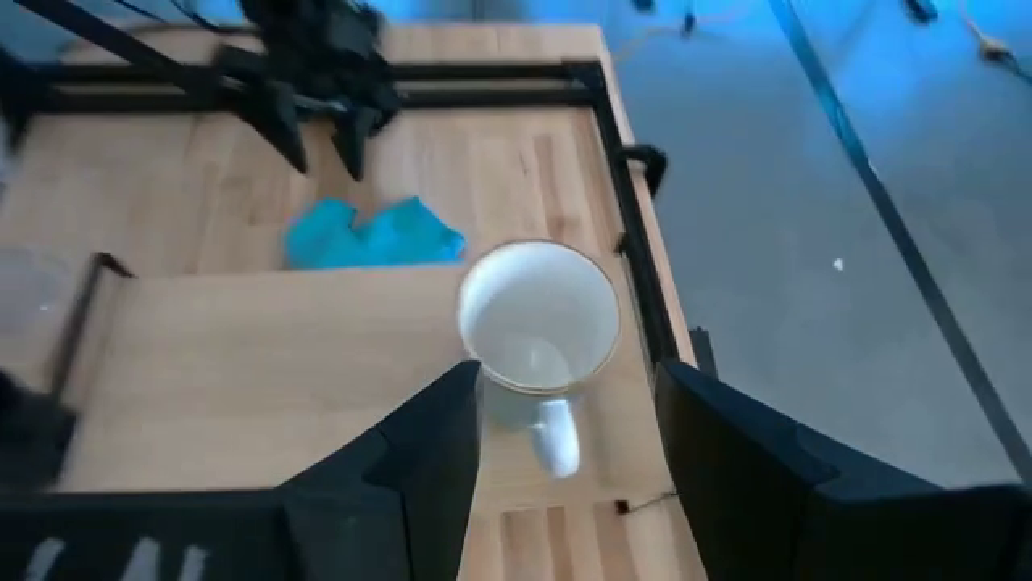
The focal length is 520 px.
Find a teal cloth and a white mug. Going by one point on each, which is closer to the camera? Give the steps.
Teal cloth: pixel (403, 239), depth ≈ 59.2 cm
White mug: pixel (539, 307), depth ≈ 30.7 cm
Comparison: 30.7 < 59.2
Closer to the camera: white mug
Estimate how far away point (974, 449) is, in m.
1.536
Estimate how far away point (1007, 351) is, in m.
1.713
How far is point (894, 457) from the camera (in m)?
1.495
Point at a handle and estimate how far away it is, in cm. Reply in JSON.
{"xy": [565, 441], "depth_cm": 28.5}
